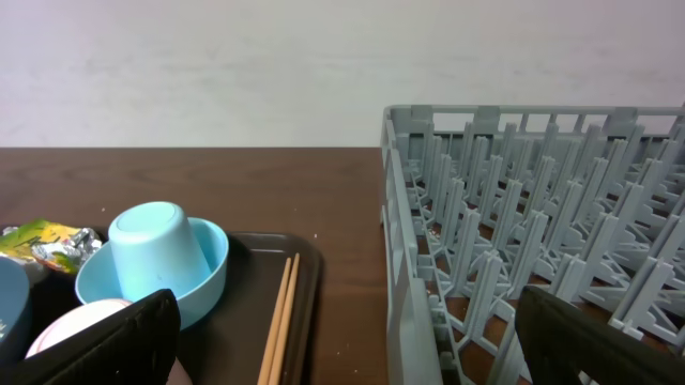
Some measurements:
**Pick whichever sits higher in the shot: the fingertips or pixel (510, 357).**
The fingertips

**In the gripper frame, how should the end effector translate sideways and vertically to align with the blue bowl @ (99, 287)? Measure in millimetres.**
Left by 199 mm; down by 119 mm

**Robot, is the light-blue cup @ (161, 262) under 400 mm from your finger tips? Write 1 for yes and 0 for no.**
1

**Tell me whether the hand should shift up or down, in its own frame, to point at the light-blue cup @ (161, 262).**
Down

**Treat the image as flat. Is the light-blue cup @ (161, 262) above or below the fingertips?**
Above

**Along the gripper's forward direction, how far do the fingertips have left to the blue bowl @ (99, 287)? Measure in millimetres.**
152 mm

